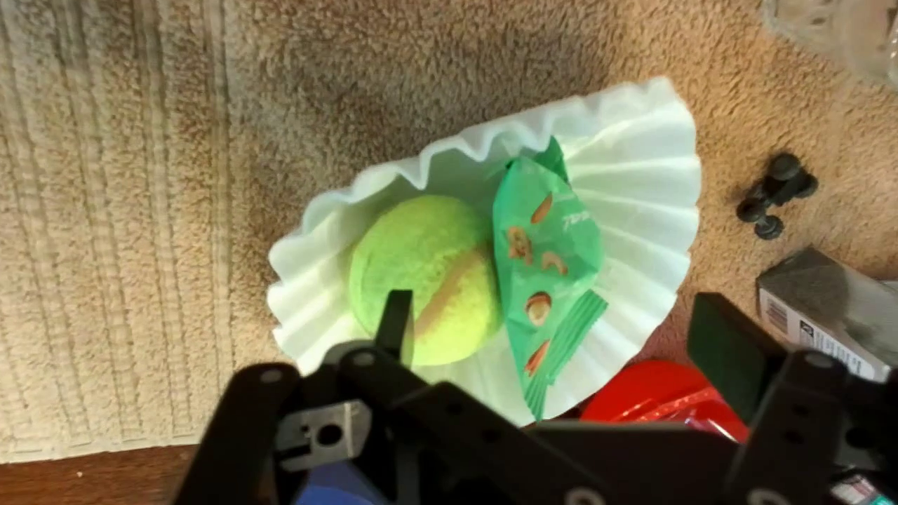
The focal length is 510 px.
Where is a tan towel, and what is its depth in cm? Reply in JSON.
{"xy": [726, 112], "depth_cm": 23.5}
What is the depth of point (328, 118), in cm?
18.2
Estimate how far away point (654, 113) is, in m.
0.17
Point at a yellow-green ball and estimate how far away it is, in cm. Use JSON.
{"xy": [427, 253], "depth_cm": 17.0}
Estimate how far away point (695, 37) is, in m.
0.21
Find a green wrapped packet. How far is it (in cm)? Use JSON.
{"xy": [540, 246], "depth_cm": 17.4}
